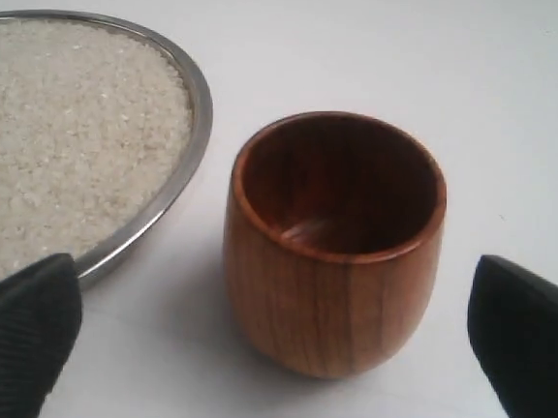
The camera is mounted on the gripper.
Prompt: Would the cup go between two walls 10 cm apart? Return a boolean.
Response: true

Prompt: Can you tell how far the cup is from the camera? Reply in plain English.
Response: The cup is at a depth of 12.6 cm.

